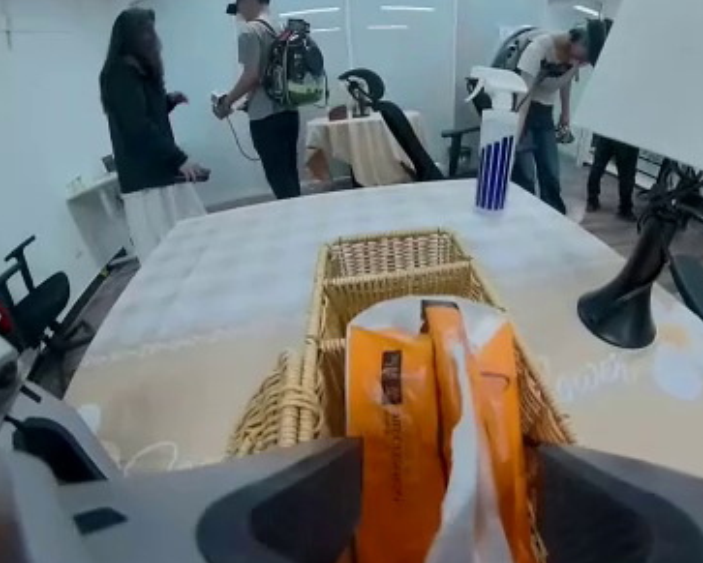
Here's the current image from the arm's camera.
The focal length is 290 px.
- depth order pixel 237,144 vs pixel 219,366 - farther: pixel 237,144
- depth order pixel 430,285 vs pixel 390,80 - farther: pixel 390,80
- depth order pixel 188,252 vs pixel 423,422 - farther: pixel 188,252
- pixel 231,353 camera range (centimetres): 31.6
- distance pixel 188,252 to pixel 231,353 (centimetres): 31.0
